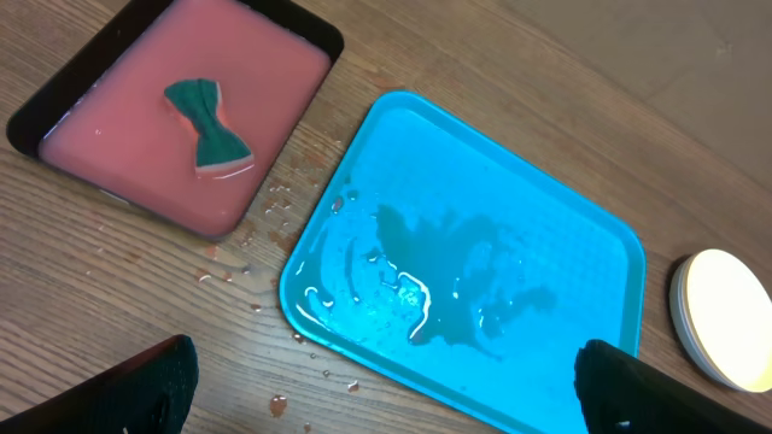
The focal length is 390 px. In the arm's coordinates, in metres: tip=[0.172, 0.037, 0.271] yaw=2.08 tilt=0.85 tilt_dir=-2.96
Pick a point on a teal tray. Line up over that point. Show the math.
Teal tray: pixel (462, 270)
Spot straight below the gripper: (272, 354)
Offset right in the image: about 0.193 m
Offset up in the image: about 0.090 m
Image right, in the arm's axes = (cos(yaw), sin(yaw)) = (cos(2.08), sin(2.08)) = (-0.487, 0.873)
Image up, in the arm's axes = (-sin(yaw), cos(yaw)) = (-0.873, -0.487)
Move = offset right * image right + offset up * image up = 0.193 * (-0.487, 0.873) + 0.090 * (-0.873, -0.487) = (-0.173, 0.125) m
New position = tip + move = (0.172, 0.037) + (-0.173, 0.125) = (-0.001, 0.162) m
Length of the move = sqrt((-0.173)^2 + 0.125^2) = 0.213 m
Lined up already (within 0.02 m)? 0.213 >= 0.02, so no
